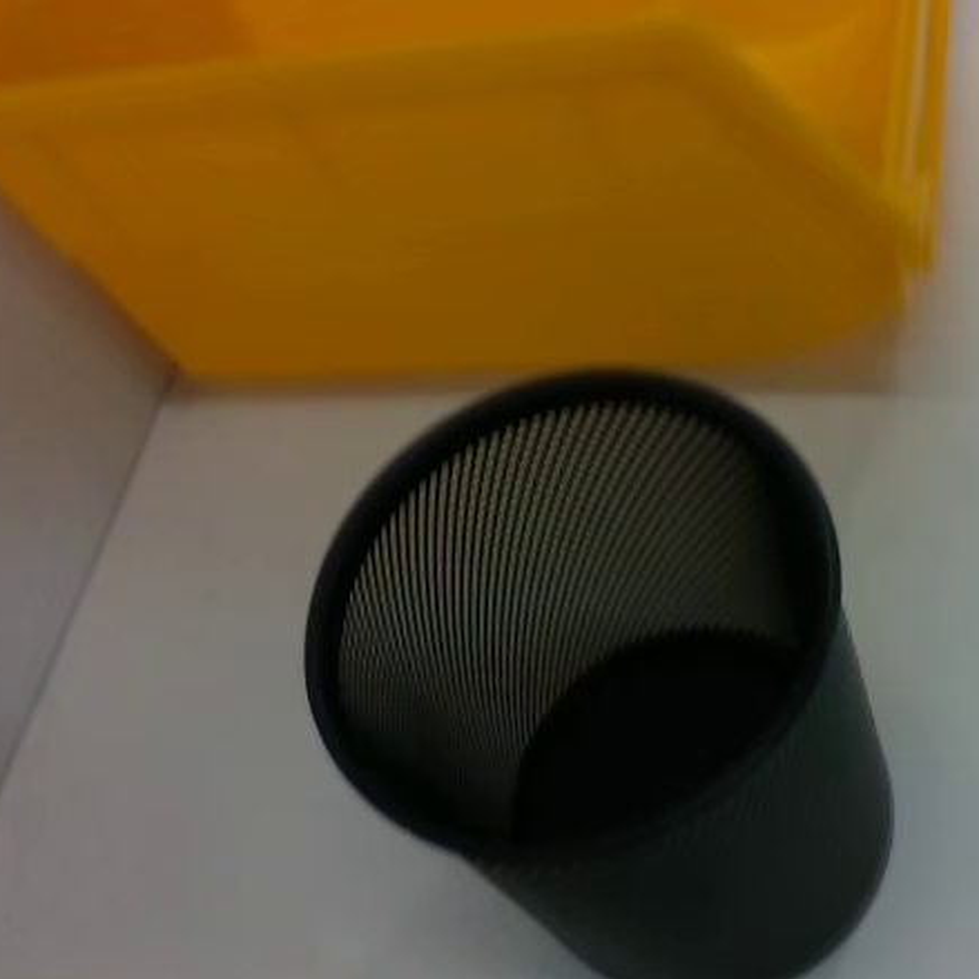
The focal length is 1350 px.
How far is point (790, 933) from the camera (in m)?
0.260
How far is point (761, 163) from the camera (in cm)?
29.4
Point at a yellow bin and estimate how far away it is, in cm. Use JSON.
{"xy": [480, 128], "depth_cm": 29.6}
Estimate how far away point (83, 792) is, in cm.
35.2
